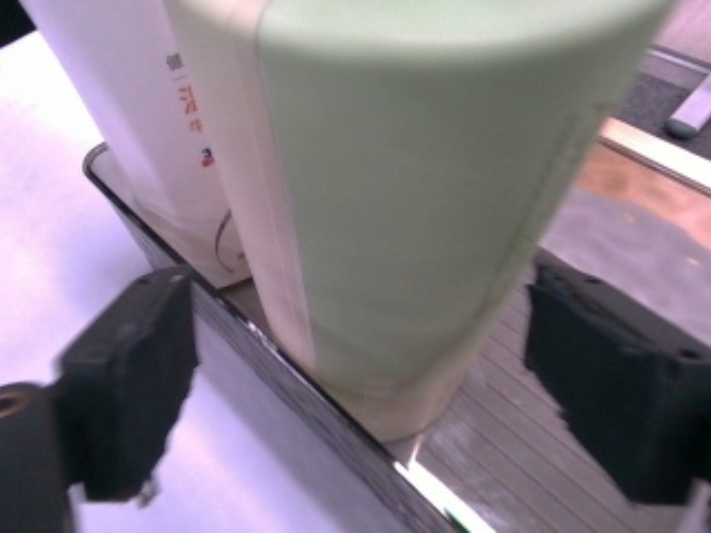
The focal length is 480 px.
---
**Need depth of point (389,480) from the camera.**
~146 millimetres

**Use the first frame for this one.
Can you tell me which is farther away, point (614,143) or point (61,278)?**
Point (61,278)

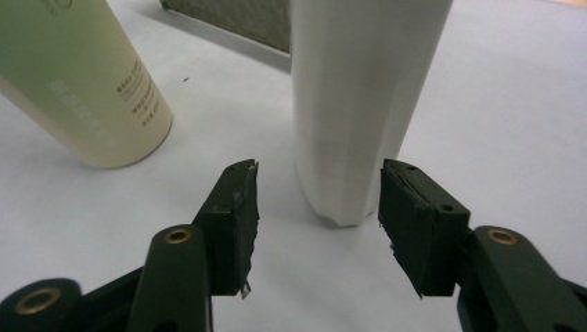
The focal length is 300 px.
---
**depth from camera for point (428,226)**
~71 millimetres

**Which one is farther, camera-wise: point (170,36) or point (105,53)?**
Point (170,36)

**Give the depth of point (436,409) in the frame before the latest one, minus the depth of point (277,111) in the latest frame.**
-45 millimetres

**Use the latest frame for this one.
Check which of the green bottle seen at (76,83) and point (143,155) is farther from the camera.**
Point (143,155)

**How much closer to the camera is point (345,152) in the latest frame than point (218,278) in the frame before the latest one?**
88 millimetres

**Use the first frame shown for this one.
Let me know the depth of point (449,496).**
~195 millimetres

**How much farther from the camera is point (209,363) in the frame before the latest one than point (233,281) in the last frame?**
150 millimetres

